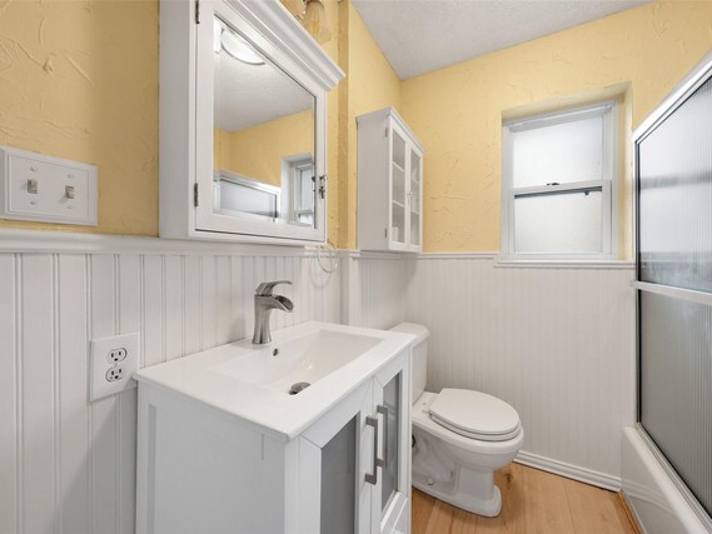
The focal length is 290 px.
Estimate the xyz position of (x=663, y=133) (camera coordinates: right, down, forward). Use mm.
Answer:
(1182, -513, 1031)

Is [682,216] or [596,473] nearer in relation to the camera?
[682,216]

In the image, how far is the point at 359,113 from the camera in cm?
145

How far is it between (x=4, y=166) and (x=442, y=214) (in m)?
1.73

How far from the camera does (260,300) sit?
86 cm

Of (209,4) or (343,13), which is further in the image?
(343,13)

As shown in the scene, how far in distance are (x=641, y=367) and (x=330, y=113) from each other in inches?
72.8

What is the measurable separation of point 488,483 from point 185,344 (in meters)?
1.35

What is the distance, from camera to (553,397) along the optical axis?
1.47 m

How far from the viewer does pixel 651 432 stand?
3.81 feet

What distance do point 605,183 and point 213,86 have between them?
6.27 feet

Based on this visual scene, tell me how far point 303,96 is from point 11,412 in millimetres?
1032

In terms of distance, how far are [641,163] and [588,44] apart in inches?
28.6

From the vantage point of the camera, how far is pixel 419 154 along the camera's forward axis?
1721mm

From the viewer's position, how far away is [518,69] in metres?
1.59

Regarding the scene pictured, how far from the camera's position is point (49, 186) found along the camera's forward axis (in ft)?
1.83

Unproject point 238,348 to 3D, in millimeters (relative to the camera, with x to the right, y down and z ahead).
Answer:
(-325, 228, 835)

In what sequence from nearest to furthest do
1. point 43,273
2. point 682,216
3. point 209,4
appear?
point 43,273, point 209,4, point 682,216

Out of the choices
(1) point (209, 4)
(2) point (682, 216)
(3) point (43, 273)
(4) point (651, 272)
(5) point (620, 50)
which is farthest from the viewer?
(5) point (620, 50)

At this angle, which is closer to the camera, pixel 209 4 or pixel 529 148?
pixel 209 4

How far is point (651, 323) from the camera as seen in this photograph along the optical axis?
3.80ft

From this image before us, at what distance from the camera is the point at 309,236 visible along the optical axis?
1.00 meters

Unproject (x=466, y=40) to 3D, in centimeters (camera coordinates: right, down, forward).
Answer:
(63, -128, 159)
